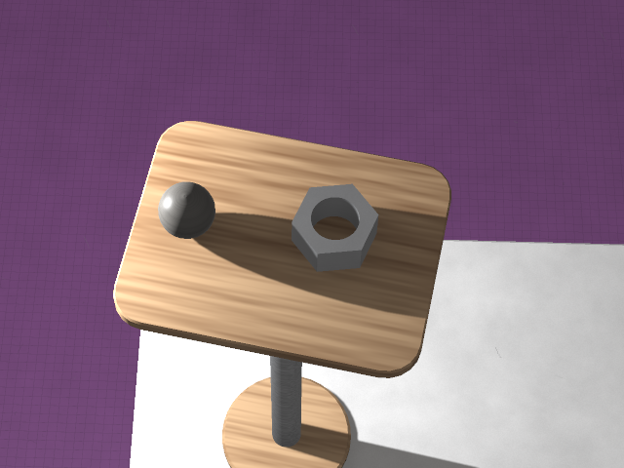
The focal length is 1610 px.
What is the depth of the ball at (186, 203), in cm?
81.9
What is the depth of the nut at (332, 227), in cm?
82.4
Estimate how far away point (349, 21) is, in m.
2.19
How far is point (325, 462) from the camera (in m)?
1.07
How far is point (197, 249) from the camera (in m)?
0.83
